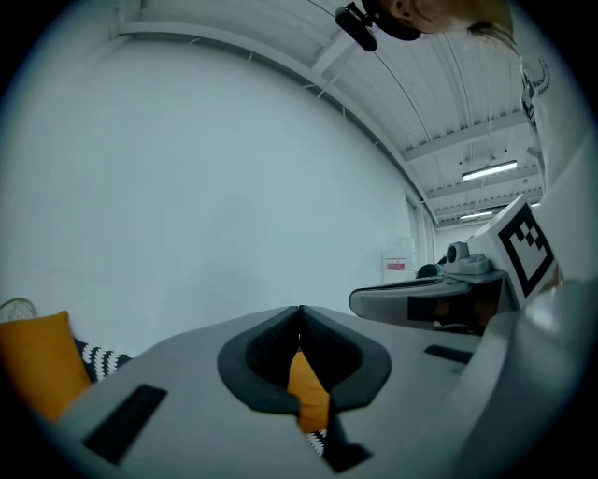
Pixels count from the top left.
<question>Tell me the distance from the camera to the surface at x=172, y=189. Use millimetres.</question>
<answer>478 mm</answer>
<question>Tell me the distance from the camera to the surface at x=281, y=256. Use millimetres.</question>
<answer>732 mm</answer>
<question>Tell me the distance from the camera to the surface at x=266, y=263. Use millimetres.</question>
<answer>684 mm</answer>
<question>Tell me the distance from the camera to the surface at x=288, y=199. Use millimetres.</question>
<answer>801 mm</answer>
<question>Tell me the distance from the camera to the surface at x=305, y=270. Use millimetres.</question>
<answer>802 mm</answer>
